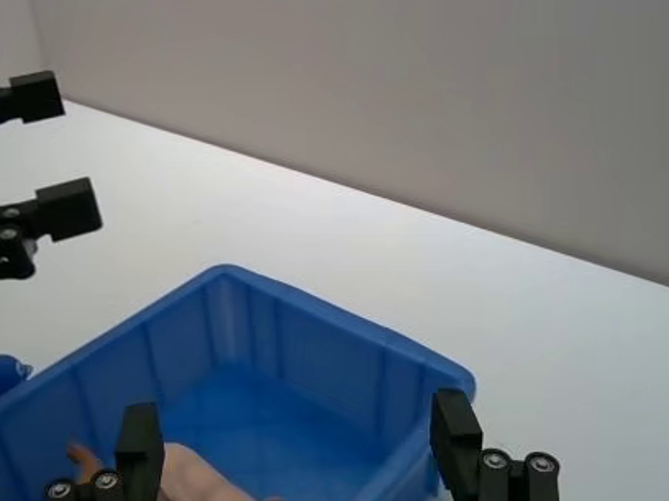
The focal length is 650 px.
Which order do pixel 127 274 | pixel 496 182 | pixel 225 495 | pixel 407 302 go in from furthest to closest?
1. pixel 496 182
2. pixel 127 274
3. pixel 407 302
4. pixel 225 495

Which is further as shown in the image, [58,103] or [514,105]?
[514,105]

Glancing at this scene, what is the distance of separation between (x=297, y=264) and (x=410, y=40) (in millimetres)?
213

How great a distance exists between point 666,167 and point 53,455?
0.449 m

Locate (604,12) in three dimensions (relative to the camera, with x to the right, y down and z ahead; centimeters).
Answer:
(18.6, -16.5, 46.2)

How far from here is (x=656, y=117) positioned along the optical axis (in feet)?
1.552

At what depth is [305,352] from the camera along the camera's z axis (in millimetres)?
385

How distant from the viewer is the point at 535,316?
0.480 metres

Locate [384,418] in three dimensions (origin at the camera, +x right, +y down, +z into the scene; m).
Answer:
(0.027, 0.095, 0.368)

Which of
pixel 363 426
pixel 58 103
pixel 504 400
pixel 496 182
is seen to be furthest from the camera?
pixel 496 182

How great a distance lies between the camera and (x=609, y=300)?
495 millimetres

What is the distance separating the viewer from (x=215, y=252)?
1.820 ft

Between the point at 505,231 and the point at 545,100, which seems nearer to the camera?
the point at 545,100

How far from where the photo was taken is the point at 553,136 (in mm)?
522

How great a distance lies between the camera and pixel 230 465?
359mm

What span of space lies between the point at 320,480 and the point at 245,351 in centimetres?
10.2

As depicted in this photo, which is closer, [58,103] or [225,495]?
[58,103]

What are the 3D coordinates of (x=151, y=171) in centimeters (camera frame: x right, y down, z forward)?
(-19.8, -8.6, 68.3)

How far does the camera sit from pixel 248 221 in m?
0.594

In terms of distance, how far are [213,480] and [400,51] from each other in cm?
39.4

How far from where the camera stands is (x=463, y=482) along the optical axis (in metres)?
0.152

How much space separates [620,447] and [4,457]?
13.17 inches

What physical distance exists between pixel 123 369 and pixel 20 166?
0.451 m
